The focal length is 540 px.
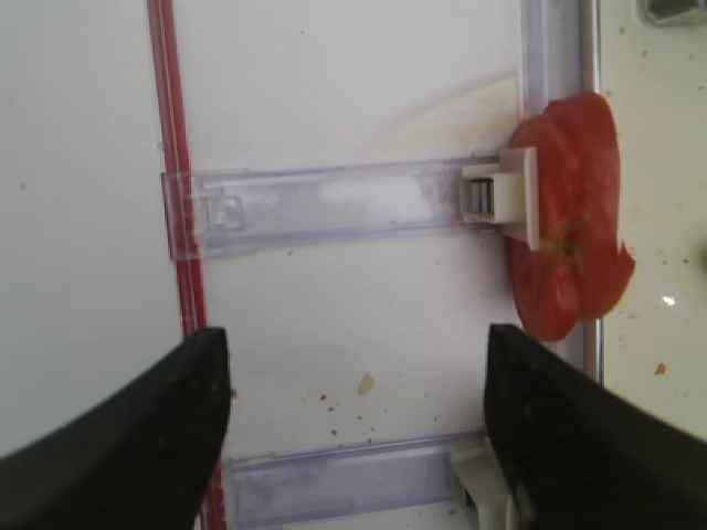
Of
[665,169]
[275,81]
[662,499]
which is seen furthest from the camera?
[665,169]

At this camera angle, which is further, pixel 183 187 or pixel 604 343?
pixel 604 343

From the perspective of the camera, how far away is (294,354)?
10.22 inches

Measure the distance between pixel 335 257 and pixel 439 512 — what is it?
143mm

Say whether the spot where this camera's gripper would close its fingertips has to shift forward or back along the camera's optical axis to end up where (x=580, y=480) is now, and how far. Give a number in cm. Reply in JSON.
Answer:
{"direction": "back", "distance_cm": 4.5}

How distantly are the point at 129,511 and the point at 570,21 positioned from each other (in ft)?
0.856

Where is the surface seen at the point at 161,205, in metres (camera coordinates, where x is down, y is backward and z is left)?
(-0.015, -0.244, 0.087)

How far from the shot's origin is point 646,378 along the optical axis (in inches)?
10.97

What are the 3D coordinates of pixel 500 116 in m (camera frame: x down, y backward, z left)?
(-0.058, -0.255, -0.069)

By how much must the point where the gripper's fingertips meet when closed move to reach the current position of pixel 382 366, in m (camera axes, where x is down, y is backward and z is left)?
(0.034, -0.144, -0.013)

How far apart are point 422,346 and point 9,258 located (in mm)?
192

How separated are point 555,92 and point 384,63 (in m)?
0.082

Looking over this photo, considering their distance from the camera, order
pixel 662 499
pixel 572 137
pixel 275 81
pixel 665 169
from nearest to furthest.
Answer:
pixel 662 499
pixel 572 137
pixel 275 81
pixel 665 169

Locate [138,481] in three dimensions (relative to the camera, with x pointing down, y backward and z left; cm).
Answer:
(3.3, -7.4, 2.9)

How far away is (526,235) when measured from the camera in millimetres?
215

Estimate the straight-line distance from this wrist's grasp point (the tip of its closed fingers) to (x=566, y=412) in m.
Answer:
0.050

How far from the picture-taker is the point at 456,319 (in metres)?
0.265

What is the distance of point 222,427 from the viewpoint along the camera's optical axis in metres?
0.115

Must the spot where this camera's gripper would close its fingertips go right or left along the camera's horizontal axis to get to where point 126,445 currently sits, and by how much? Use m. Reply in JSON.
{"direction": "left", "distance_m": 0.031}

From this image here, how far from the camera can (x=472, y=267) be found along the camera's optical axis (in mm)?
263

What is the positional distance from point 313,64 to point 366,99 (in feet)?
0.093

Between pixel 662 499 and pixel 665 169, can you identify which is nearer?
pixel 662 499

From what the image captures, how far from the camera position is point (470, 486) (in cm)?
24.6

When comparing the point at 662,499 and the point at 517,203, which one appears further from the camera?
the point at 517,203

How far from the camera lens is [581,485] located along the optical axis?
76mm

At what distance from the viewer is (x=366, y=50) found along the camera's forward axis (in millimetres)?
245

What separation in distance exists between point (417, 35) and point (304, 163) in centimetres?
7.7
